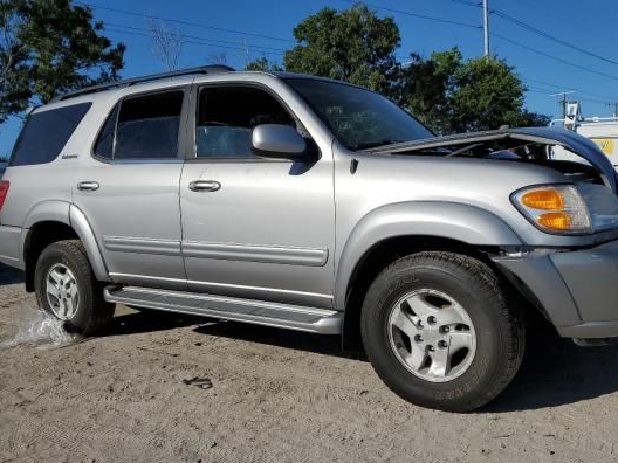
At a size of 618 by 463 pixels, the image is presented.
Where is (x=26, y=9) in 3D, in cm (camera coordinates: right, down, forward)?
(-760, -597, 1687)

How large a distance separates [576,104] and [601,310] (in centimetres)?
1224

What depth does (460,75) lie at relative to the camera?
29259mm

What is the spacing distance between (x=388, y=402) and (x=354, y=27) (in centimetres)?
2458

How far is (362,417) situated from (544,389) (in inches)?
42.9

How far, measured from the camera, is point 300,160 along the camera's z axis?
11.6 ft

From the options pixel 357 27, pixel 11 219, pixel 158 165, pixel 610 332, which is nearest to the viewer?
pixel 610 332

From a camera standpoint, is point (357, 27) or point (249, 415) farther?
point (357, 27)

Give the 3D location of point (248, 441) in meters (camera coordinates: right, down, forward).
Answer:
(-0.29, 1.00, 2.91)

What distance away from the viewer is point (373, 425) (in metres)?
3.02

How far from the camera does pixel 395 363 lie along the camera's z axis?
3177 millimetres

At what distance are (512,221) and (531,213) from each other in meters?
0.10

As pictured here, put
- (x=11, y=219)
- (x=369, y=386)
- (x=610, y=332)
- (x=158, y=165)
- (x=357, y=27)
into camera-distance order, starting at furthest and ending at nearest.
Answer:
(x=357, y=27) → (x=11, y=219) → (x=158, y=165) → (x=369, y=386) → (x=610, y=332)

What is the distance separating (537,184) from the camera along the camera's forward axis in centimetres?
287

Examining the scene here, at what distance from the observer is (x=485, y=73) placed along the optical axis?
1174 inches

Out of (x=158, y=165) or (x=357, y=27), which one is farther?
(x=357, y=27)

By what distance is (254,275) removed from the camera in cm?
374

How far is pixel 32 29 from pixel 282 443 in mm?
17170

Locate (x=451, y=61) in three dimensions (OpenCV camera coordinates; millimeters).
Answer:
(6718, -8042, 28866)

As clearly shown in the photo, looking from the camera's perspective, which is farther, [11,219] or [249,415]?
[11,219]

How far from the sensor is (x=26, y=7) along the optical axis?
16843mm

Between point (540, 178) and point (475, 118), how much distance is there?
2829 centimetres

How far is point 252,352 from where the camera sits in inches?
169
